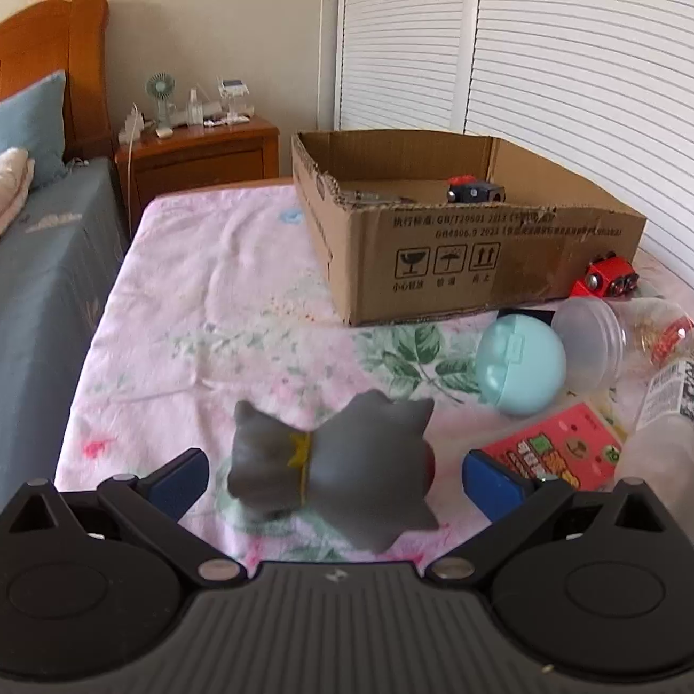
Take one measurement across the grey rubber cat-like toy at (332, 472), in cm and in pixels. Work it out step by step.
Real span: about 6.9 cm
Edge pixels: (226, 477), (433, 469)
Span in the image = sqrt((433 - 226)^2 + (477 - 469)^2) = 207 px
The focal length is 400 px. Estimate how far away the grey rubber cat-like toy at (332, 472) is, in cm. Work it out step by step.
Distance from the camera = focal length * real span / span in the image = 400 * 6.9 / 207 = 13.3 cm
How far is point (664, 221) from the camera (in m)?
0.410
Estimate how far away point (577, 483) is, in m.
0.150
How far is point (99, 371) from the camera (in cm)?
20.9
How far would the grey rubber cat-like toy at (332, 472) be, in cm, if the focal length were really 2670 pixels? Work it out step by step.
Distance from the camera = focal length * real span / span in the image = 2670 * 6.9 / 207 = 89.0 cm
